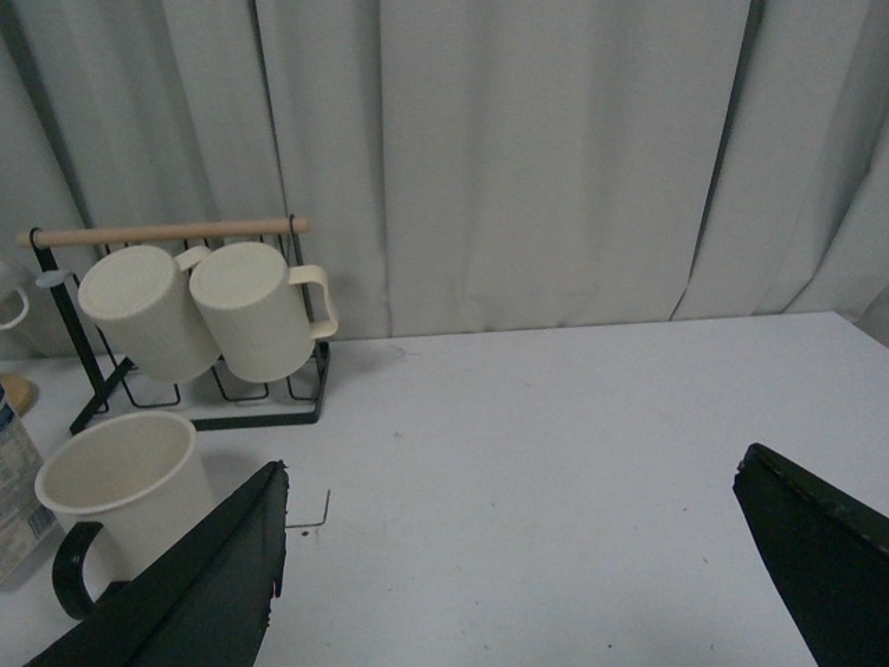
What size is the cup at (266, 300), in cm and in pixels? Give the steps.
True size ≈ 11.6 cm
Endpoints: (238, 244), (300, 366)
Size in the image = √((300 − 238)² + (366 − 244)²) = 137 px
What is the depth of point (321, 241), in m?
0.56
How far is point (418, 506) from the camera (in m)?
0.43
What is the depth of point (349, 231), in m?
0.56
